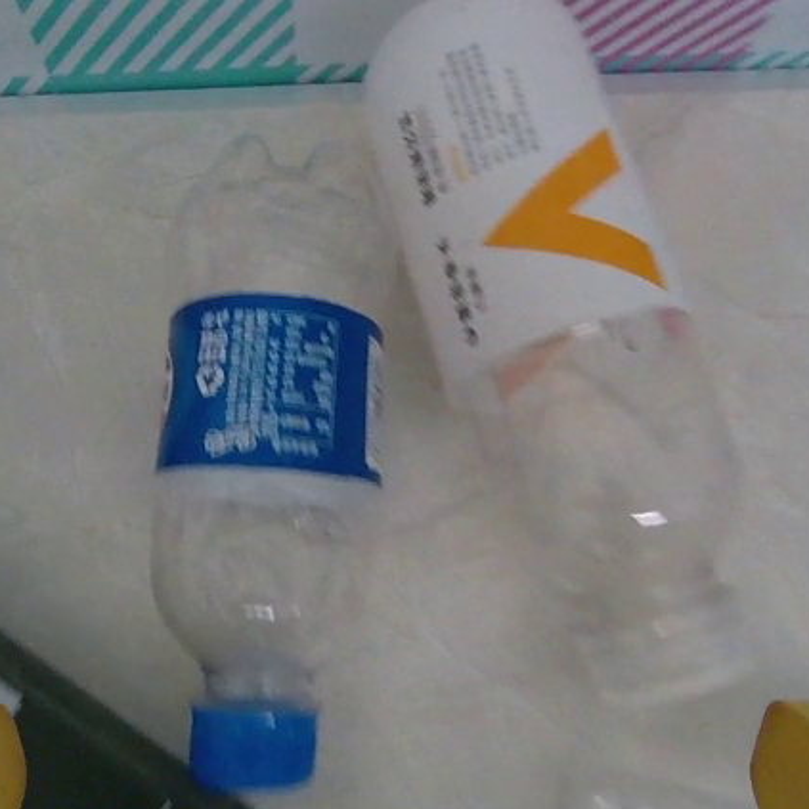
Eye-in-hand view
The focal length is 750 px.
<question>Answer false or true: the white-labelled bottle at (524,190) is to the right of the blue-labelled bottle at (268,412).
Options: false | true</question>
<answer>true</answer>
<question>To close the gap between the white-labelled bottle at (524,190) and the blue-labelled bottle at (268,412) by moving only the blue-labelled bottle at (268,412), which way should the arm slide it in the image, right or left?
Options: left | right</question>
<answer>right</answer>
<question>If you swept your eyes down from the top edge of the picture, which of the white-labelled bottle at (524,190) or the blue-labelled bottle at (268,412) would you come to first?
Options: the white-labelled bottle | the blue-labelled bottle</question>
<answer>the white-labelled bottle</answer>
